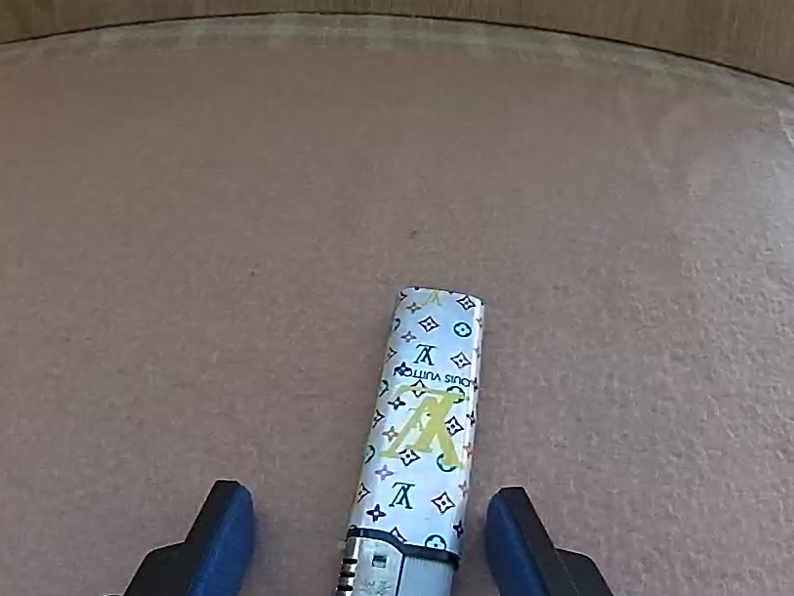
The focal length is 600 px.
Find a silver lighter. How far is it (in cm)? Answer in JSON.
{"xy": [414, 452], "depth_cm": 12.4}
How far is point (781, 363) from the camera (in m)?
0.15
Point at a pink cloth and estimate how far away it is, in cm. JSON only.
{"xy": [74, 260], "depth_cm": 17.3}
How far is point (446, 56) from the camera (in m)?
0.26
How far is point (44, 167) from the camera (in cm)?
20.5
